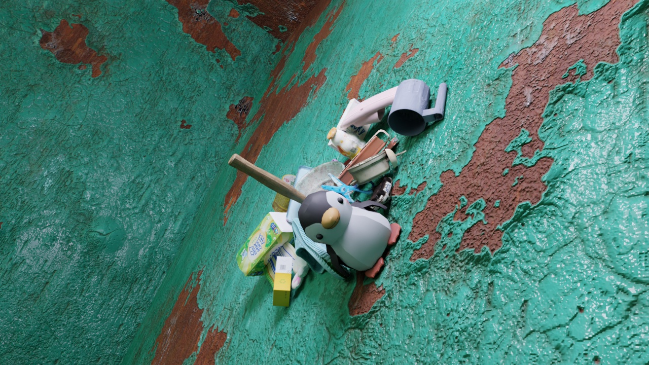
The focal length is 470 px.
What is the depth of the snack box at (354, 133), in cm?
128.9
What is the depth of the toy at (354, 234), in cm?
91.9
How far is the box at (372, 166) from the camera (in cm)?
112.0
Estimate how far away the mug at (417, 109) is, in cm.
103.7
